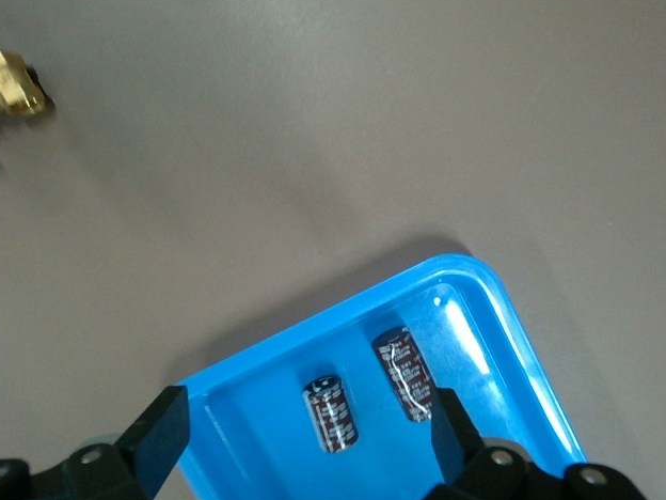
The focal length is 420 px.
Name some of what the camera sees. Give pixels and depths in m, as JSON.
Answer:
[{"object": "capacitors", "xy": [332, 415], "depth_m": 0.282}]

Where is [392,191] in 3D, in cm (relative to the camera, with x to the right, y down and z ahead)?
(4.2, -4.1, 29.5)

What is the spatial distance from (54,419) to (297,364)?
0.207 meters

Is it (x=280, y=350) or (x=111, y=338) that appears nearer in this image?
(x=280, y=350)

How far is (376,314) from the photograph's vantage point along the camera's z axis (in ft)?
0.992

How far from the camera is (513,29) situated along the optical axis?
0.909 feet

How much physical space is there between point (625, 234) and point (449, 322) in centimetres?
13.8

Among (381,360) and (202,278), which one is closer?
(381,360)

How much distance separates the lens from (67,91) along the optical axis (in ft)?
0.991

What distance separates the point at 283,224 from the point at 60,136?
17.9cm

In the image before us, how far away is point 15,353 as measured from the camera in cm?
33.0

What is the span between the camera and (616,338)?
0.296 meters

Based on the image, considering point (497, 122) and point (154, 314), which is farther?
point (154, 314)

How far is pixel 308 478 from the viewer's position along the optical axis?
323 millimetres

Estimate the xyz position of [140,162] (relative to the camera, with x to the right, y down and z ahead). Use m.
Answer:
(-0.142, -0.064, 0.305)

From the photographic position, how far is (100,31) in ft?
0.970

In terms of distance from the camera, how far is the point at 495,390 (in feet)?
1.000

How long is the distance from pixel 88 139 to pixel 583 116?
35.4 cm
